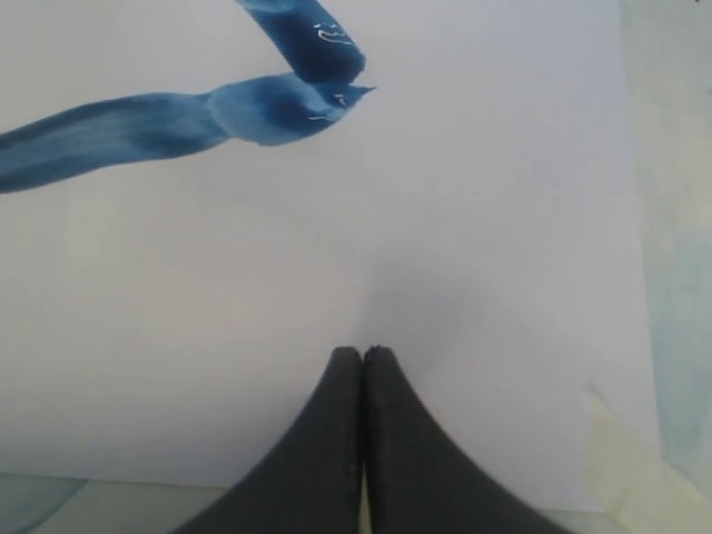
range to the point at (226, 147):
14cm
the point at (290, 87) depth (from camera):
15cm
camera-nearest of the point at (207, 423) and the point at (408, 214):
the point at (207, 423)
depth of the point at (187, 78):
15cm
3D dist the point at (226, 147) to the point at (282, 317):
5cm
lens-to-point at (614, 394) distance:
15cm
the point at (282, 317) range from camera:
13cm
